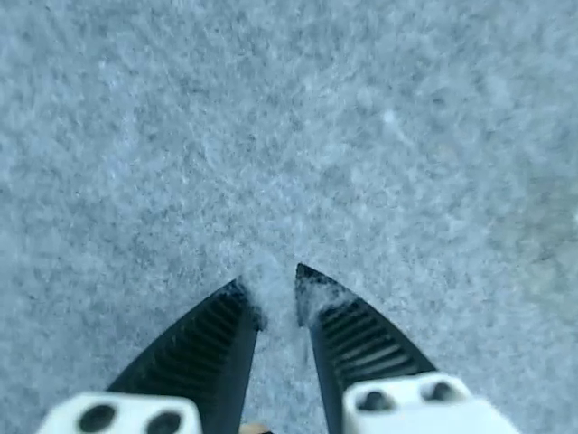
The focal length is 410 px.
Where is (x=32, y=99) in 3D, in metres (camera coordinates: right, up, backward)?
(-0.089, 0.040, -0.142)

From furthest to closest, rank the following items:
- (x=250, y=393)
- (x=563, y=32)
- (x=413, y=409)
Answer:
(x=250, y=393), (x=563, y=32), (x=413, y=409)

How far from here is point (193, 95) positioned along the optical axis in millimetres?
141

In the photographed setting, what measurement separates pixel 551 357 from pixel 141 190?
0.17m

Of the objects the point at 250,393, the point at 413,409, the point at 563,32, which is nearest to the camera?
the point at 413,409

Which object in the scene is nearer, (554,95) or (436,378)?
(436,378)

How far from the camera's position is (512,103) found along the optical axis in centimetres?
13.9

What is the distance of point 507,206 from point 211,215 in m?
0.11

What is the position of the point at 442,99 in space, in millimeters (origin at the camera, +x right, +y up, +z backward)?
(52, 40, -139)

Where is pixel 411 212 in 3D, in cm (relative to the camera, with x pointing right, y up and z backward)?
(4.4, 0.2, -14.8)

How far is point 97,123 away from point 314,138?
76 mm

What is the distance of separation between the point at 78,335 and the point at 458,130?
16.1 centimetres

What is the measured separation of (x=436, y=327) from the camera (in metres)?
0.16

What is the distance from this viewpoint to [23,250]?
15.3cm

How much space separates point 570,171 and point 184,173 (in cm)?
13.6

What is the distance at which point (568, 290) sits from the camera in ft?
0.50

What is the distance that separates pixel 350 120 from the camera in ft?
0.46

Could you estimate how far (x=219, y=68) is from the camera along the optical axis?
0.456ft

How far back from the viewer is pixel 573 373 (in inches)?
6.28

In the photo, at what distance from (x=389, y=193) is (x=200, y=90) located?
0.08 metres

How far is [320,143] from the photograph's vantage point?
143mm

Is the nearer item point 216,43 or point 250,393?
point 216,43

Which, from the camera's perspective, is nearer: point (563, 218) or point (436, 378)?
point (436, 378)
